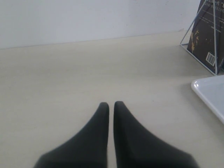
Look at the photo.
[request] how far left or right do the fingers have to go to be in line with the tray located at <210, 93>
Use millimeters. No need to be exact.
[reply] right by 219
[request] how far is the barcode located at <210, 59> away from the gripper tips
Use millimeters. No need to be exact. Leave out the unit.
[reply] 443
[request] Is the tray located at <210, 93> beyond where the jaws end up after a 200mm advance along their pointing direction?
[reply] yes
